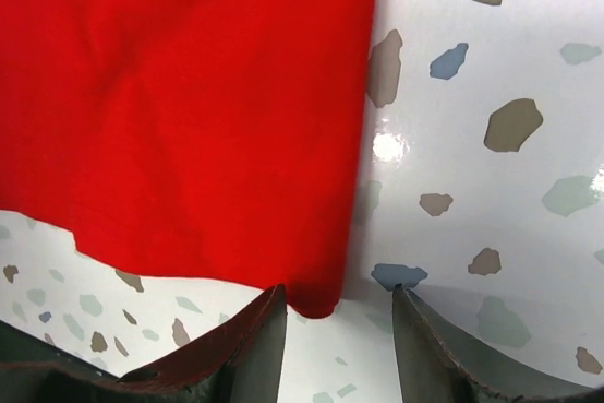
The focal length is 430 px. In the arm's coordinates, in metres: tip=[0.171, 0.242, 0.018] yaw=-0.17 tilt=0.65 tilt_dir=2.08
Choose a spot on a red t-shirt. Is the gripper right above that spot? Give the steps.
Red t-shirt: at (174, 117)
Spot straight below the gripper: (346, 288)
Gap right in the image ≈ -0.066 m
Gap up in the image ≈ 0.058 m
Image right, in the arm's axes = (cos(yaw), sin(yaw)) = (cos(-0.17), sin(-0.17)) = (0.986, -0.169)
Image up, in the arm's axes = (-sin(yaw), cos(yaw)) = (0.169, 0.986)
Move = gap right × image right + gap up × image up = -0.066 × (0.986, -0.169) + 0.058 × (0.169, 0.986) = (-0.055, 0.068) m
Goal = tip + move = (0.171, 0.242) + (-0.055, 0.068) = (0.116, 0.310) m
Distance to move = √((-0.055)² + 0.068²) = 0.087 m
Lined up (within 0.02 m)? 0.087 ≥ 0.02, so no
